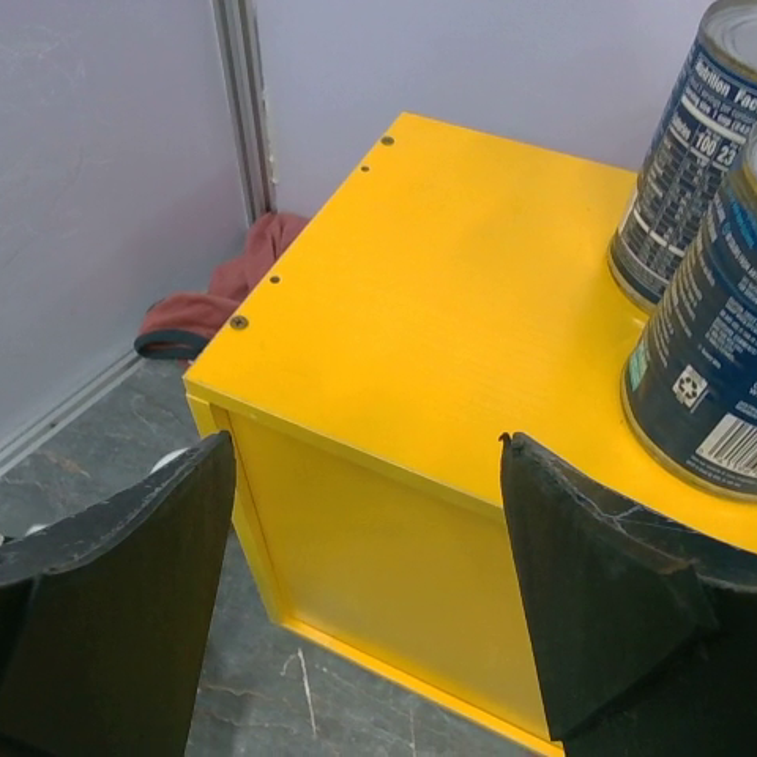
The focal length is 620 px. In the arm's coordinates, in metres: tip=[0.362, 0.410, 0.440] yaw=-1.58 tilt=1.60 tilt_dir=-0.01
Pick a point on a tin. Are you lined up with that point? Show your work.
Tin: pixel (749, 377)
Spot straight below the gripper: (361, 577)
Error right in the image: about 0.118 m
Error up in the image: about 0.036 m
Image right, in the arm's axes = (cos(yaw), sin(yaw)) = (cos(-1.58), sin(-1.58)) = (-0.009, -1.000)
Image up, in the arm's axes = (-sin(yaw), cos(yaw)) = (1.000, -0.009)
Move = error right * image right + error up * image up = 0.118 * (-0.009, -1.000) + 0.036 * (1.000, -0.009) = (0.035, -0.118) m
Goal = tip + move = (0.362, 0.410) + (0.035, -0.118) = (0.397, 0.292) m
Distance to move = sqrt(0.035^2 + (-0.118)^2) = 0.123 m
Lined up (within 0.02 m)? 0.123 >= 0.02, so no
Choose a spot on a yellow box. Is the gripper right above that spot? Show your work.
Yellow box: pixel (445, 311)
Spot straight below the gripper: (361, 577)
Error right in the image: about 0.038 m
Error up in the image: about 0.124 m
Image right, in the arm's axes = (cos(yaw), sin(yaw)) = (cos(-1.58), sin(-1.58)) = (-0.009, -1.000)
Image up, in the arm's axes = (-sin(yaw), cos(yaw)) = (1.000, -0.009)
Move = error right * image right + error up * image up = 0.038 * (-0.009, -1.000) + 0.124 * (1.000, -0.009) = (0.124, -0.039) m
Goal = tip + move = (0.362, 0.410) + (0.124, -0.039) = (0.486, 0.371) m
Distance to move = sqrt(0.124^2 + (-0.039)^2) = 0.130 m
Lined up (within 0.02 m)? 0.130 >= 0.02, so no
